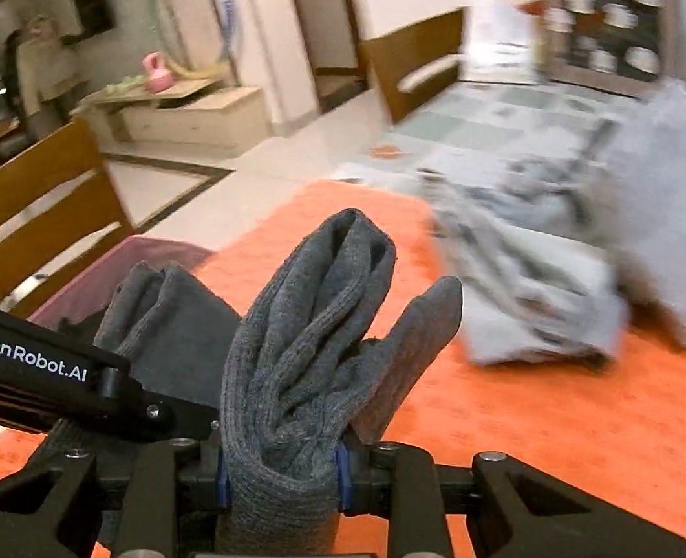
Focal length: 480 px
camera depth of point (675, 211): 0.302m
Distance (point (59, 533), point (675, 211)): 0.398m
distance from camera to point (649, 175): 0.300m
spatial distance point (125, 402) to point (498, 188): 0.419m
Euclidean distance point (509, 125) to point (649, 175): 0.436m
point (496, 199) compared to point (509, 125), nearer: Point (496, 199)
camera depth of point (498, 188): 0.459m
